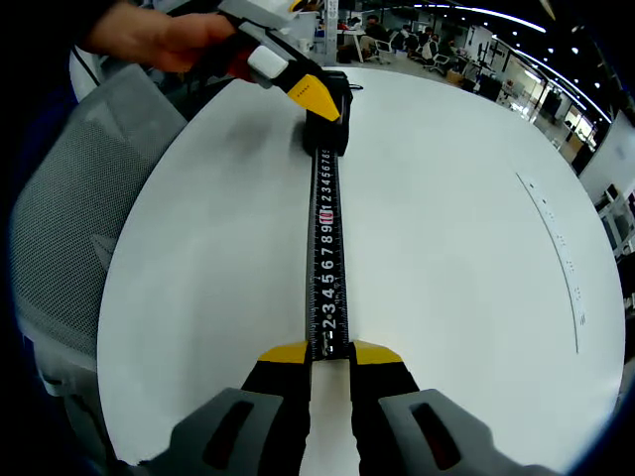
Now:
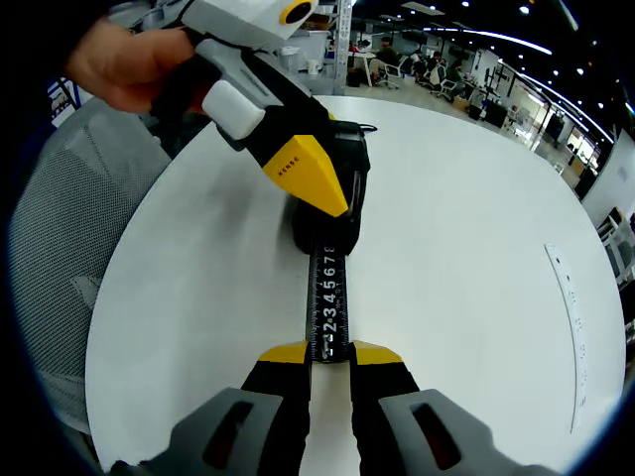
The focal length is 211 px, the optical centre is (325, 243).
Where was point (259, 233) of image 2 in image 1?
[275, 150]
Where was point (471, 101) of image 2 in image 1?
[465, 75]
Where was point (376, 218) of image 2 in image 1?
[363, 138]
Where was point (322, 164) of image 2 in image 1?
[322, 89]
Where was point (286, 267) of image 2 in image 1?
[297, 166]
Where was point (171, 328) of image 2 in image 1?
[202, 219]
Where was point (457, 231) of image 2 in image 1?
[430, 149]
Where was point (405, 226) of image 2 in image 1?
[385, 143]
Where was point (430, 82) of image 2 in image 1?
[422, 57]
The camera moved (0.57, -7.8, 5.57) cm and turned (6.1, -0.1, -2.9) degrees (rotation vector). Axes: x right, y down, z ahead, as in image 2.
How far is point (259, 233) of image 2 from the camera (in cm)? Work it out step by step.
Match in image 1: (275, 150)
Lens distortion: too large to triangulate
Depth by eye ~ 18.0 cm
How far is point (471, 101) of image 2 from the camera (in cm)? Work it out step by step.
Match in image 1: (465, 75)
Lens distortion: too large to triangulate
Depth by eye ~ 284.5 cm
